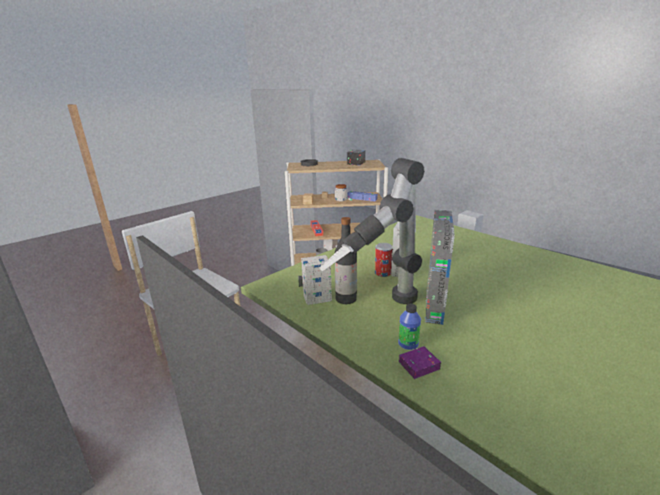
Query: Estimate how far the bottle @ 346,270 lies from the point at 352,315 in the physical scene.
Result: 0.15 metres.
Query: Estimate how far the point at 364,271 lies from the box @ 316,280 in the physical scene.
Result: 0.31 metres.
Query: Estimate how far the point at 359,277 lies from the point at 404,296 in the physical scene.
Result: 0.24 metres.
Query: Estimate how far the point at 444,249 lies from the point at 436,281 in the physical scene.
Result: 0.11 metres.
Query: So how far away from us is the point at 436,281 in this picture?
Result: 1.12 metres.
